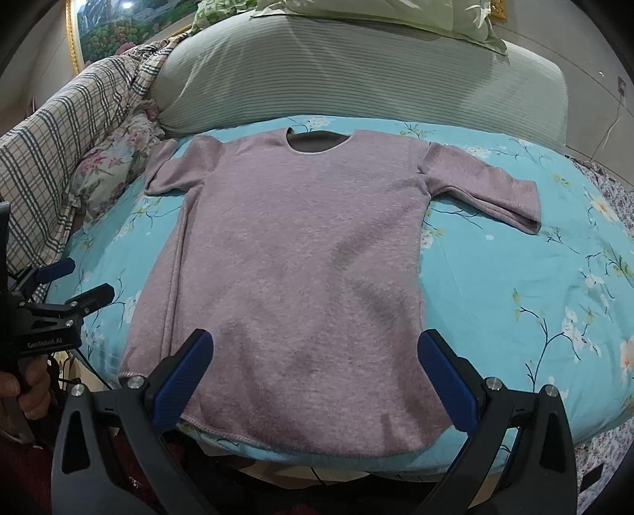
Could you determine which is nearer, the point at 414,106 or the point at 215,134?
the point at 414,106

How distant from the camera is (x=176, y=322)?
26.0 centimetres

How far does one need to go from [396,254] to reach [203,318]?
0.243 meters

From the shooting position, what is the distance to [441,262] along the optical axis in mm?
278

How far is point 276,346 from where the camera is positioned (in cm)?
22.3

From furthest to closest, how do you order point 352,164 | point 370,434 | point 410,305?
point 352,164 → point 410,305 → point 370,434

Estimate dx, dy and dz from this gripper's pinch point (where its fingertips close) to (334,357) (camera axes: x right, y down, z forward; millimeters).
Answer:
(19, 54, 87)

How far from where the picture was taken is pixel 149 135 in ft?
1.986

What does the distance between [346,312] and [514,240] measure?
288 millimetres

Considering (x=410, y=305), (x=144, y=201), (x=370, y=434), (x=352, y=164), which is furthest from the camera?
(x=144, y=201)

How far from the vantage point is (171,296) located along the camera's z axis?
0.277m

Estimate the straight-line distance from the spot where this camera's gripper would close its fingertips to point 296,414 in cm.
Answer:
10.9

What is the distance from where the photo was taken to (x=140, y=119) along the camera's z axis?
571 millimetres

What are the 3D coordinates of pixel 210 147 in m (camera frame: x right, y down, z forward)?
(-0.260, -0.287, 0.528)

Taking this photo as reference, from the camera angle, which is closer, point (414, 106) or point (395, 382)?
point (395, 382)

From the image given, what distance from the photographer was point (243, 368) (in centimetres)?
21.3

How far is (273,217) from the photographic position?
1.115ft

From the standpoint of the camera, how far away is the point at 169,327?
0.258m

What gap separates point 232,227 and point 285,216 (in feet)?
0.256

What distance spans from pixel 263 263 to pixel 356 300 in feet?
0.394

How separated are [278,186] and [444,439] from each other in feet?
1.378

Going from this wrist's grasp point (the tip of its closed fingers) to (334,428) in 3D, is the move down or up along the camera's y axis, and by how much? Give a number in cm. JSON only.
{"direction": "down", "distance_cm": 10.5}

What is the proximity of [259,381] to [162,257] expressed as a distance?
23.5cm

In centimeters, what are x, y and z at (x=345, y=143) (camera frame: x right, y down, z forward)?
(7.0, -25.3, 47.8)

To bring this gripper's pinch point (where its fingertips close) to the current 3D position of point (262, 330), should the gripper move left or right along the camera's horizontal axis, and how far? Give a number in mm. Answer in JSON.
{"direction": "left", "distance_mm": 52}

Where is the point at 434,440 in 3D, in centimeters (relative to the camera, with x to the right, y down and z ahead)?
(10.1, 15.0, 14.3)

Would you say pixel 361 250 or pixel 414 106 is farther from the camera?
pixel 414 106
